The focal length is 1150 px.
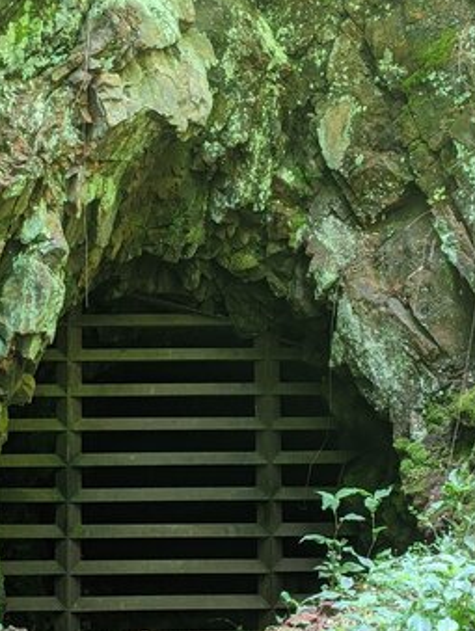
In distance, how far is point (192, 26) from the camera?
5.89 m

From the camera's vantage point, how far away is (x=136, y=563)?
22.1ft

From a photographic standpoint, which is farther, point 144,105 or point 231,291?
point 231,291

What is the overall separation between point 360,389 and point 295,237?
0.91m

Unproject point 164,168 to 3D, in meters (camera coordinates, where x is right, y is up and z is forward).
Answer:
(-0.39, 0.79, 6.16)

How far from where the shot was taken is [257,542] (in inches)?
275

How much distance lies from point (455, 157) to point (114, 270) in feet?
6.55

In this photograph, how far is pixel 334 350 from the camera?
20.7 feet

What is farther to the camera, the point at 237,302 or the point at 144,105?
the point at 237,302

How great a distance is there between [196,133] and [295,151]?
2.24ft

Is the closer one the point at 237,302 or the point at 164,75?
the point at 164,75

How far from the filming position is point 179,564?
676 centimetres

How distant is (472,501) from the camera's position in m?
5.19

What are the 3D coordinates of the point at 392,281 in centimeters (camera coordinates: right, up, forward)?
(82, 18, 618)

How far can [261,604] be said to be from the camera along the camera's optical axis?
6.75 metres

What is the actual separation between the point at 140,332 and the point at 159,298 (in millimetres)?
365

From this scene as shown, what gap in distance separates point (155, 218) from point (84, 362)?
1067 mm

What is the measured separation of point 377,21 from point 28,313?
2.47 m

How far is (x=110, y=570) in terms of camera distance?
6.65m

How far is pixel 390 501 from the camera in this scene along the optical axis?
256 inches

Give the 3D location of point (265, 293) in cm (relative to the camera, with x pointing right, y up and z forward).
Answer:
(16, 13, 671)
